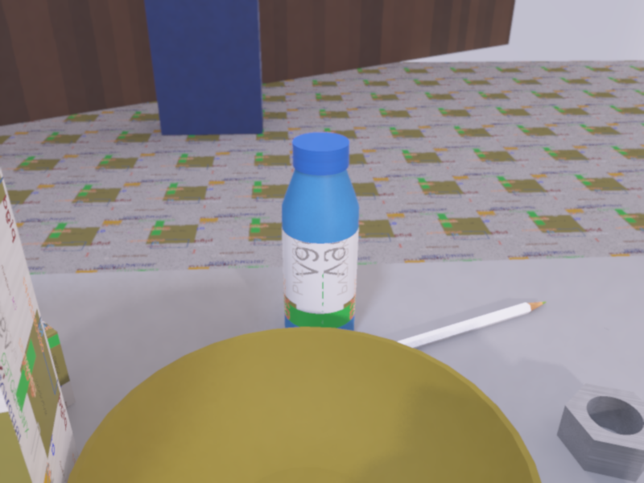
Compared with the nut near <601, 443>, is the pencil near <470, 324> closer to the camera?

nope

Which would the camera see as farther away: pixel <175, 347> or pixel <80, 276>?

pixel <80, 276>

Taking pixel <138, 447> as the reference, how far behind it is pixel <632, 180> in depth? Give it in centimetres.

about 230.1 centimetres

How much distance separates the camera from the bottle near <319, 235>? Give it in centimetres.

about 31.2 centimetres

